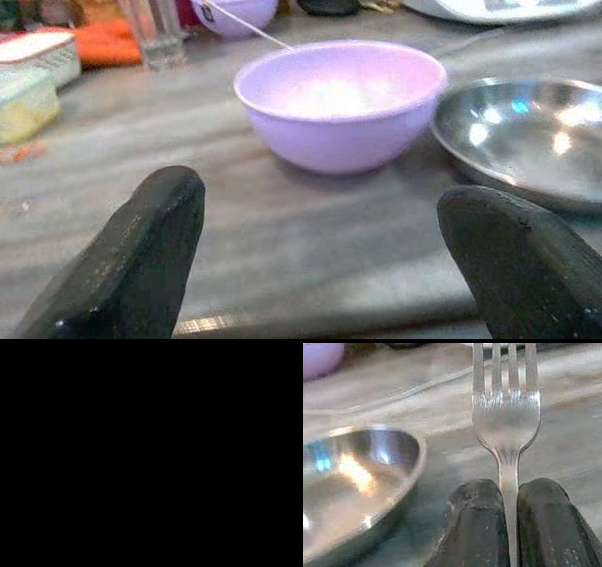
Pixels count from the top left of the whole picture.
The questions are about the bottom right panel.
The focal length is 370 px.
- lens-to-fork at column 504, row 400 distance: 5 inches.
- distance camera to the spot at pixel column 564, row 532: 3 inches.
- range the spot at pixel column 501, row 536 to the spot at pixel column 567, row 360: 14 inches.
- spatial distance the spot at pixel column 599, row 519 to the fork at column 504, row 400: 4 inches.
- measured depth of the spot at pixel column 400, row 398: 17 inches.
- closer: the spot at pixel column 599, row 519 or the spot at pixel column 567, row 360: The spot at pixel column 599, row 519.
